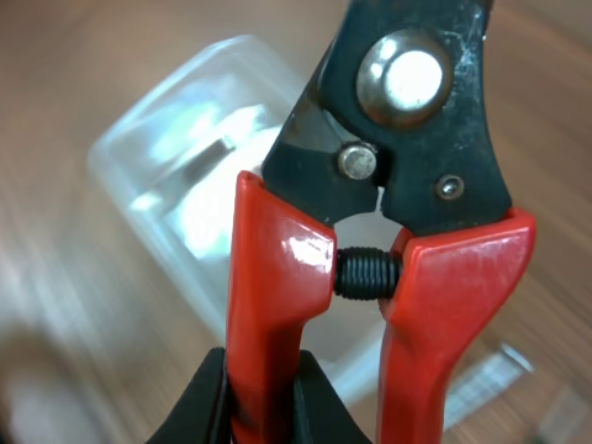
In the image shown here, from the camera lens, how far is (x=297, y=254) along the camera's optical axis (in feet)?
0.24

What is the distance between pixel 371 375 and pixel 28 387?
355 mm

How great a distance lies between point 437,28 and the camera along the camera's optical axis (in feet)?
0.21

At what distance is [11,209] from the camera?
1.505ft

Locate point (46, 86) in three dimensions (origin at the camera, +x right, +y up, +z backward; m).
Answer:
(-0.336, 0.182, -0.506)

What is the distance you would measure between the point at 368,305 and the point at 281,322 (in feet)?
1.09

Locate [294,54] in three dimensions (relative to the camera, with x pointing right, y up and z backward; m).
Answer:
(-0.003, 0.203, -0.485)

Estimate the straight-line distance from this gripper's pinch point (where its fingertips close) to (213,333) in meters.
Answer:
0.32

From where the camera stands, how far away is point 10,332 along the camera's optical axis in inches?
16.41

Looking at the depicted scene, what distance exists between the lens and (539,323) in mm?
380

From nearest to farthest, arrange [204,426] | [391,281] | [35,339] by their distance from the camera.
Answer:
1. [204,426]
2. [391,281]
3. [35,339]

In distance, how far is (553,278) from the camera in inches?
15.35

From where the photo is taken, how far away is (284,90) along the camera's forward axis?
471 millimetres

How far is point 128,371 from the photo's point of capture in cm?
39.5

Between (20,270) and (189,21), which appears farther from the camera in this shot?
(189,21)

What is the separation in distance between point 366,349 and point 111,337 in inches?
10.31

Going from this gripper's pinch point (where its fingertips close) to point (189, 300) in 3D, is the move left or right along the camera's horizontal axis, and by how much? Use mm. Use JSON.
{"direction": "left", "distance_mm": 103}

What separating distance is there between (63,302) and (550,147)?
1.771ft

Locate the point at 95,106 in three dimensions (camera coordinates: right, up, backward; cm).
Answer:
(-25.6, 14.8, -48.8)

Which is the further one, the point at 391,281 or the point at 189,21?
the point at 189,21

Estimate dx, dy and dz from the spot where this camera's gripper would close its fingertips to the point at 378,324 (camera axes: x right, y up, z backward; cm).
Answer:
(8.6, -6.4, -29.5)

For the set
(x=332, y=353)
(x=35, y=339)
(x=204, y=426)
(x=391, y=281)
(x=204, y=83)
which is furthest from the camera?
(x=204, y=83)

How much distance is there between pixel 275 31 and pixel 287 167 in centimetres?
48.0

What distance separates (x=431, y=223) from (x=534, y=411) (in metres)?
0.37

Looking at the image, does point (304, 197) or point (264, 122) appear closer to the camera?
point (304, 197)

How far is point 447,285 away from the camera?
7.8 centimetres

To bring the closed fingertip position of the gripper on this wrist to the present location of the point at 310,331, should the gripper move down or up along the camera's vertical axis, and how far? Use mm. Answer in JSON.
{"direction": "down", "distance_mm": 72}
